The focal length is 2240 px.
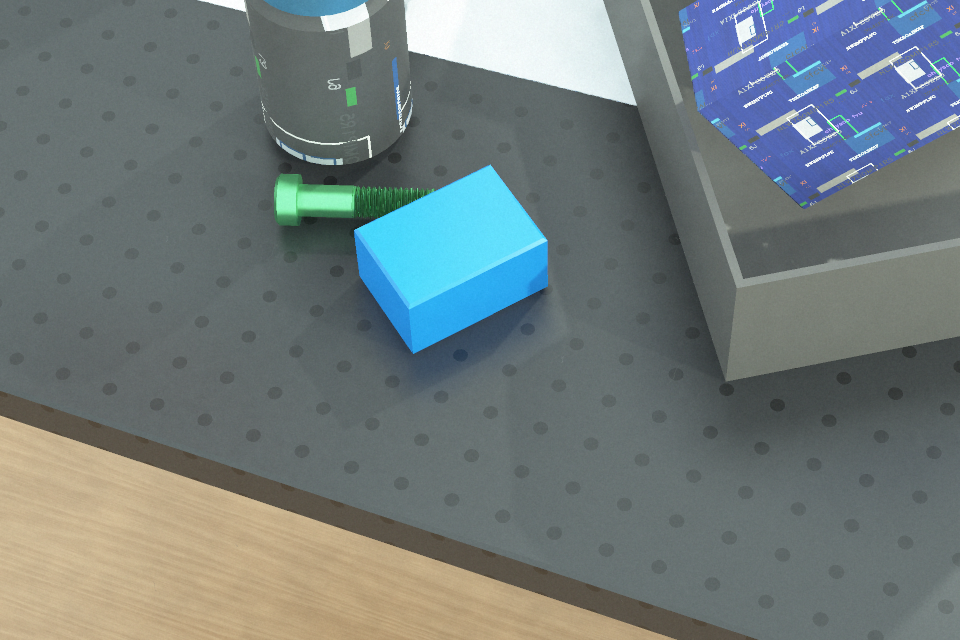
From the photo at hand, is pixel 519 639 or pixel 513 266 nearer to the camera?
pixel 513 266

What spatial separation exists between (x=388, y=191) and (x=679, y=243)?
0.463 feet

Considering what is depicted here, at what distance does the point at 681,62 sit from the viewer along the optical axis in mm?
1128

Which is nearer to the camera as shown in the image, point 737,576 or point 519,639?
point 737,576

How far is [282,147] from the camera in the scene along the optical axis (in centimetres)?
110.0

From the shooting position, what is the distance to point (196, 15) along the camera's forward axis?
1.159 meters

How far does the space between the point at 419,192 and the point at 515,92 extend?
9.0cm

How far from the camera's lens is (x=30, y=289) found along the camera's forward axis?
1.065m

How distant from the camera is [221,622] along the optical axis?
5.961 feet

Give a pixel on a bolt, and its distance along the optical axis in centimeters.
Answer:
[335, 200], 106.6 centimeters

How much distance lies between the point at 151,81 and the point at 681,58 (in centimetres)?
26.8

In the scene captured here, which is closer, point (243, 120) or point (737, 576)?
point (737, 576)

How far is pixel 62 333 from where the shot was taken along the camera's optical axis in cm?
105.1

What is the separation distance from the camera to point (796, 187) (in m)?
1.006

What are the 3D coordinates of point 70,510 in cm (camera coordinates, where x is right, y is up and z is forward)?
(-34.3, -16.0, 187.9)

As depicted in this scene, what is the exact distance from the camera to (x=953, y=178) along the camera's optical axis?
3.550 ft

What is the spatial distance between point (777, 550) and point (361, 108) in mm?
287

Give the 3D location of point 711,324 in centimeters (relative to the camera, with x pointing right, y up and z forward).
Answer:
(10.7, -0.2, 103.3)
